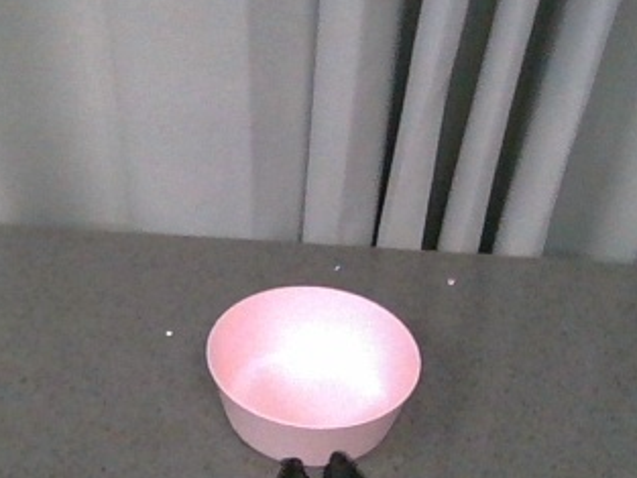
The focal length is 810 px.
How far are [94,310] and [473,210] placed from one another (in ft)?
0.94

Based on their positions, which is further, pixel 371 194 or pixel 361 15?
pixel 371 194

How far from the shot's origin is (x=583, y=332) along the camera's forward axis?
1.827 ft

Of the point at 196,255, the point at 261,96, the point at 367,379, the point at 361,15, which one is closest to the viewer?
the point at 367,379

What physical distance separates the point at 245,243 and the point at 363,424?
243 millimetres

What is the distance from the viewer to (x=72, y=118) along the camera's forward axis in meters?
0.59

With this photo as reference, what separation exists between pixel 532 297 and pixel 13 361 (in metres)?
0.36

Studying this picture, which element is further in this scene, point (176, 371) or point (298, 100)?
point (298, 100)

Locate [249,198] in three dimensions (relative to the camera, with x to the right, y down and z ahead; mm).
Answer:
(-53, -30, 614)

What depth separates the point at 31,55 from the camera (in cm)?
56.5

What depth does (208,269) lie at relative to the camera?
1.928 ft

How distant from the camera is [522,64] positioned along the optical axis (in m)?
0.55

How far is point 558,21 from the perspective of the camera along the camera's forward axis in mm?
542

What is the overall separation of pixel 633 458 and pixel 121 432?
28.9 cm

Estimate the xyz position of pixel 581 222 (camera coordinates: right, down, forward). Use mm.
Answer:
(201, -12, 645)

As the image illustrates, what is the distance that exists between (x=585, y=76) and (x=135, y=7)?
0.29 metres

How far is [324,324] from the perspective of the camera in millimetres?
503

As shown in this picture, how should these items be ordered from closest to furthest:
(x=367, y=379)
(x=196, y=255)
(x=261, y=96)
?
(x=367, y=379), (x=261, y=96), (x=196, y=255)

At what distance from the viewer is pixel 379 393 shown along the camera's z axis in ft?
1.54

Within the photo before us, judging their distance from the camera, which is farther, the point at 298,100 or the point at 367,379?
the point at 298,100

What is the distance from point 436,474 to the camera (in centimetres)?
43.8

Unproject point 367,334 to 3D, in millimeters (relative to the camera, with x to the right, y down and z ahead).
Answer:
(29, 58, 491)

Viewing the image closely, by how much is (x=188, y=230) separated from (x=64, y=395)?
0.667ft
